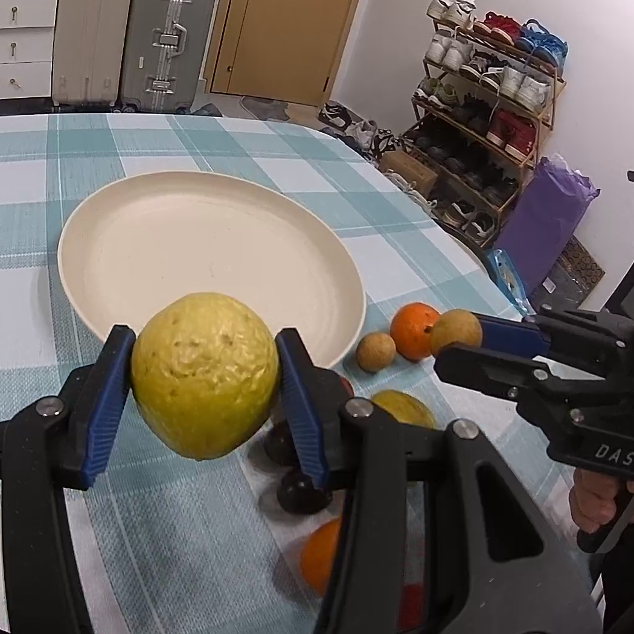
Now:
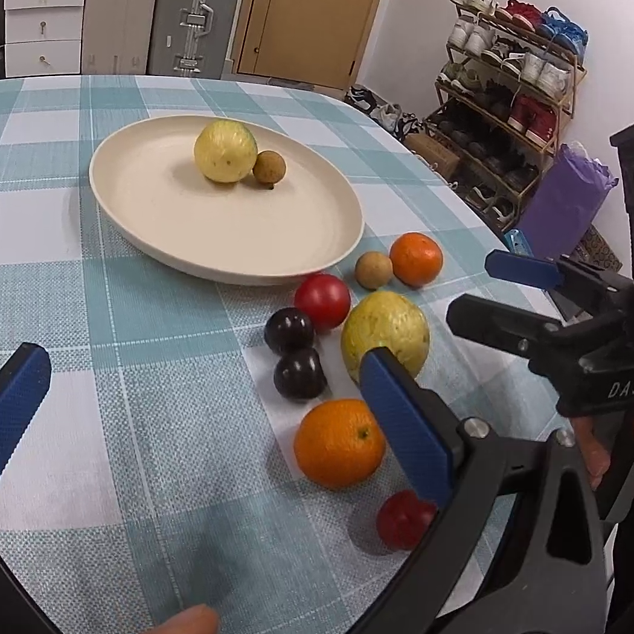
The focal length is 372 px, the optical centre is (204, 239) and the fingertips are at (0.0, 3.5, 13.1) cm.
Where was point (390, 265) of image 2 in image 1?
[393, 345]
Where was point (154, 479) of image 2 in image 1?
[161, 605]
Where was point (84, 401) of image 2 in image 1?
[79, 535]
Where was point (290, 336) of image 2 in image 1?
[294, 449]
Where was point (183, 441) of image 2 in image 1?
[187, 566]
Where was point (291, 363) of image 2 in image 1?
[296, 482]
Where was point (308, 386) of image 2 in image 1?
[314, 502]
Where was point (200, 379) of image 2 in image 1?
[199, 501]
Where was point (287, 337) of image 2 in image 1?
[290, 450]
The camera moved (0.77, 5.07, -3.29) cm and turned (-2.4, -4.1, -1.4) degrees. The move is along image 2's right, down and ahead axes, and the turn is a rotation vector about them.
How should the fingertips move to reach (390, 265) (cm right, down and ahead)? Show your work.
Match in image 1: (393, 345)
Lens distortion: too large to triangulate
Estimated depth ≈ 26.3 cm
Right of the camera ≈ 14.5 cm
Down from the camera ≈ 2.1 cm
From the fingertips = (right, down, depth) − fingertips = (14.5, 2.1, 26.3) − (0.0, 3.5, 13.1) = (14.5, -1.4, 13.2) cm
Between the fingers? no
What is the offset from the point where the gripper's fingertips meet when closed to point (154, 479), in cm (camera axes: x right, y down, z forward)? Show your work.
Match in image 1: (161, 605)
Lens distortion: too large to triangulate
Estimated depth ≈ 14.8 cm
Right of the camera ≈ -2.4 cm
Down from the camera ≈ 11.3 cm
From the fingertips = (right, down, depth) − fingertips = (-2.4, 11.3, 14.8) − (0.0, 3.5, 13.1) = (-2.4, 7.8, 1.7) cm
Between the fingers? no
